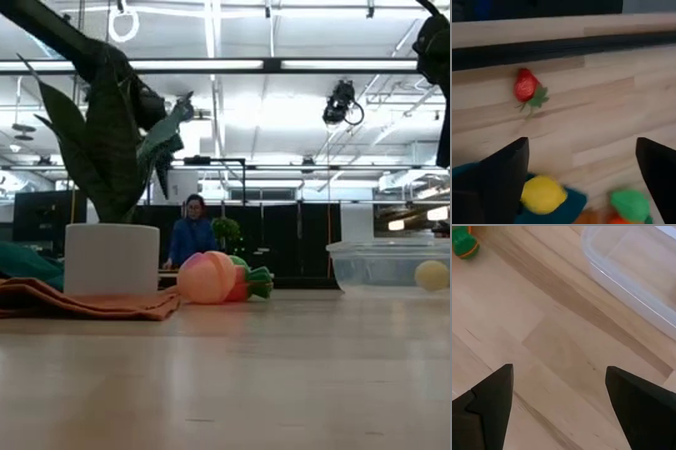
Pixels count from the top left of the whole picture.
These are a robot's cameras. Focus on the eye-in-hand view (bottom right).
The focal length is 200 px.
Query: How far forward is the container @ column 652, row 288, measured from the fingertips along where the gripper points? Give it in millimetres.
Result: 153
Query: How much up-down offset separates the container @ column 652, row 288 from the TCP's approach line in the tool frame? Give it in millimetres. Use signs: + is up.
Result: +29
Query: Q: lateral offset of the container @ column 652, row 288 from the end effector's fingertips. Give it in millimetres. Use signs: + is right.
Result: +127
